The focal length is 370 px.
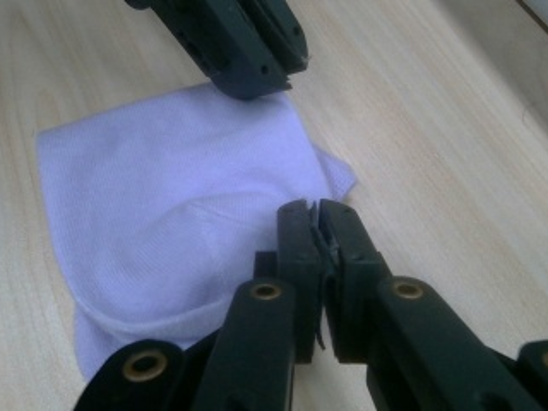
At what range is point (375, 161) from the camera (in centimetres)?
13.7

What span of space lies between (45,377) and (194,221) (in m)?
0.070

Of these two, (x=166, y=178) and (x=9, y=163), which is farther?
(x=9, y=163)

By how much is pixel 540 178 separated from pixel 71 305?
16.9cm

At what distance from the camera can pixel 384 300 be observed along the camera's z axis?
6.3cm

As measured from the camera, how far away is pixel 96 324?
0.101 meters

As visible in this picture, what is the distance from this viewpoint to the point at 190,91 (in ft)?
0.450

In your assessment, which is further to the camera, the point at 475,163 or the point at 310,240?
the point at 475,163

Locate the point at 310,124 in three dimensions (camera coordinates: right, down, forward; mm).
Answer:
(14, -32, 144)

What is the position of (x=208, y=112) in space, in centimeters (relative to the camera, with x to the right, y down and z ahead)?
(-2.4, -3.4, 13.4)

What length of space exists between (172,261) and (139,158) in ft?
0.122

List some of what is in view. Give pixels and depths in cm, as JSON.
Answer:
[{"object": "cloth", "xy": [173, 197], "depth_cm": 11.2}]

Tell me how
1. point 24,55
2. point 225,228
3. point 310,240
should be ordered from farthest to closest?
point 24,55 → point 225,228 → point 310,240

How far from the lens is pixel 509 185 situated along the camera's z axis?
0.432 feet

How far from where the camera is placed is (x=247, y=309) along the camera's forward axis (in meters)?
0.062

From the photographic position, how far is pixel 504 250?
4.88 inches

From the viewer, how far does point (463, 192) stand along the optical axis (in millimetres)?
132

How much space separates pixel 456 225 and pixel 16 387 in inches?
5.97
